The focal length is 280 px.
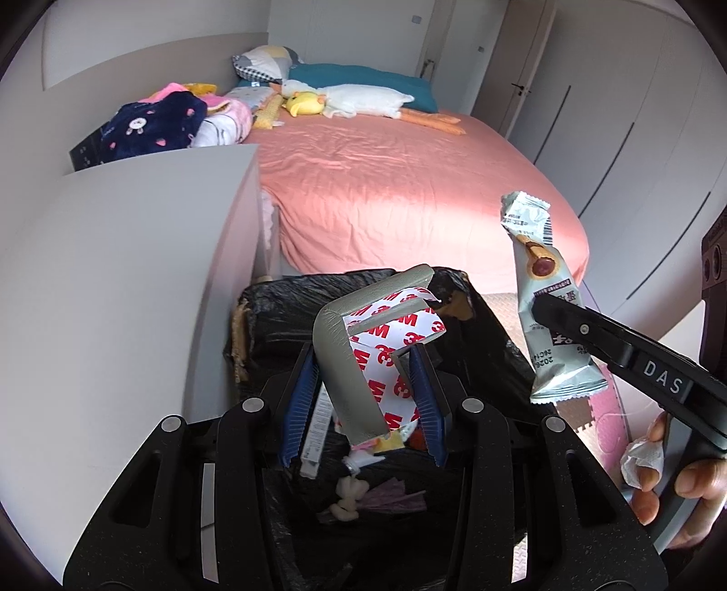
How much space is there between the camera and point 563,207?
44.24 inches

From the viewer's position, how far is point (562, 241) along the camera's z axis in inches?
40.48

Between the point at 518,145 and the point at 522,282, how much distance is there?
2.91 m

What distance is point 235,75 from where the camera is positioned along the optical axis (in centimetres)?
127.6

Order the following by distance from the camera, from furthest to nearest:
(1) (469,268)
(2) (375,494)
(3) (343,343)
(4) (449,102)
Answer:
(4) (449,102) → (1) (469,268) → (2) (375,494) → (3) (343,343)

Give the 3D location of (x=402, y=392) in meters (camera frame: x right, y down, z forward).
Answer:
(0.015, 0.042, 0.108)

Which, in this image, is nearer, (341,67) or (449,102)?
(341,67)

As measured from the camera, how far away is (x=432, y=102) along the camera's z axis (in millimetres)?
1596

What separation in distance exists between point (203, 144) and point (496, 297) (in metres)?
1.37

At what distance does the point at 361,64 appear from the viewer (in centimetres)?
219.5

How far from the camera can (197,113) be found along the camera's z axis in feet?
1.50

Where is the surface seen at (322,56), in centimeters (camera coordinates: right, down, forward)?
(-42.7, -232.3, 205.2)

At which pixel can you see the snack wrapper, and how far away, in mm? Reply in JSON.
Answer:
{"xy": [562, 370], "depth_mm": 126}

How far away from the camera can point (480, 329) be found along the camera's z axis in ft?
1.20

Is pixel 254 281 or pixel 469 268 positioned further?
pixel 469 268

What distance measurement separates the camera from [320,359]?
100mm

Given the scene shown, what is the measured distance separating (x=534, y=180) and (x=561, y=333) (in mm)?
1510

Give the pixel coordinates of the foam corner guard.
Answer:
(364, 358)

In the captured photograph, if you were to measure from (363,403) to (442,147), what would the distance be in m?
1.43
